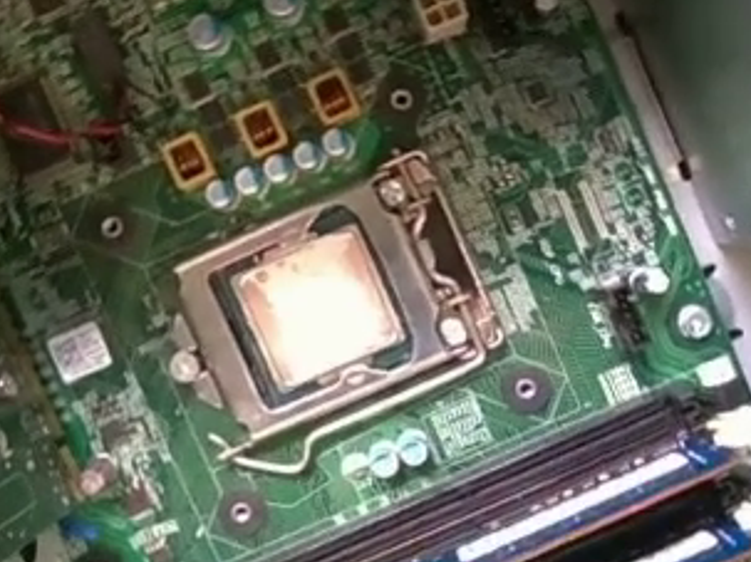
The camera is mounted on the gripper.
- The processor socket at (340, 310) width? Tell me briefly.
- 0.069 m wide.
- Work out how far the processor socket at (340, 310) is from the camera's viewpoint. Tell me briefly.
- Approximately 0.230 m.
